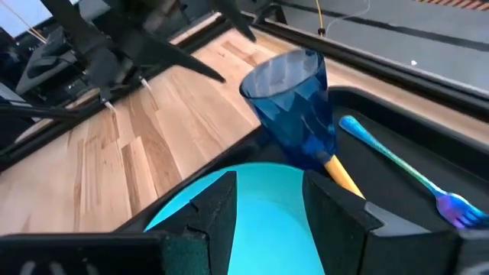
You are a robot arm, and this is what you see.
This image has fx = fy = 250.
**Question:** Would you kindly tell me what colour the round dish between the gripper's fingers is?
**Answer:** The round dish is turquoise.

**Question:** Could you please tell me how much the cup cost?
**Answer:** The photo can't show that.

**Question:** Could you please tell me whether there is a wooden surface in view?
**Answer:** Yes, there is.

**Question:** Please estimate how far the iridescent fork located at (451, 205) lies ahead of the gripper tips along its pointing axis.
**Answer:** About 90 millimeters.

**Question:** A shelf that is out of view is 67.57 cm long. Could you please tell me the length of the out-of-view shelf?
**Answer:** 67.57 cm

